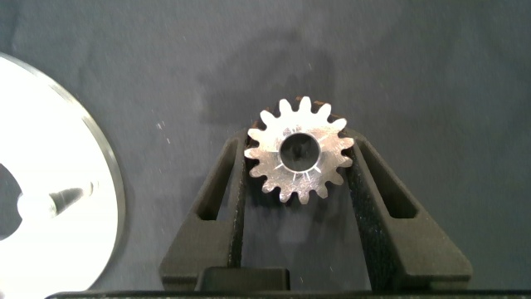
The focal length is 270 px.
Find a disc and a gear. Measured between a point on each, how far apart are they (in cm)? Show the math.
Disc: pixel (58, 159), depth ~ 12.4 cm
Gear: pixel (297, 152), depth ~ 11.6 cm
Gap in the image plane ~ 11.0 cm
Depth gap = 12.4 - 11.6 = 0.8 cm
Total distance = sqrt(gap in the image plane**2 + depth gap**2) = sqrt(11.0**2 + 0.8**2) = 11.0 cm
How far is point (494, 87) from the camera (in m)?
0.12
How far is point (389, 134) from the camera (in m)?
0.13
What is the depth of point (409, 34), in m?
0.12
